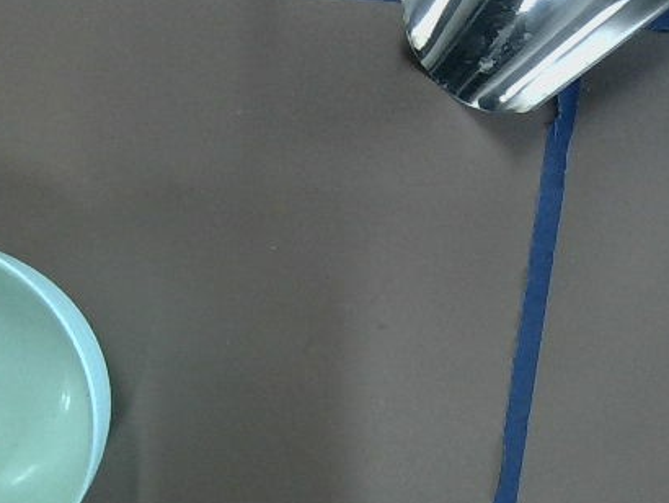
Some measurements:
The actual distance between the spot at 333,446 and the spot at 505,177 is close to 0.14 metres.
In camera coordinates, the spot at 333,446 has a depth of 0.33 metres.
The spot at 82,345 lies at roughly 0.29 metres from the camera.
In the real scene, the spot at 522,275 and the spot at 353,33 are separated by 0.12 metres, point to point.
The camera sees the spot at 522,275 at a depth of 0.31 metres.
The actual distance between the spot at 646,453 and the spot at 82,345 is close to 0.23 metres.
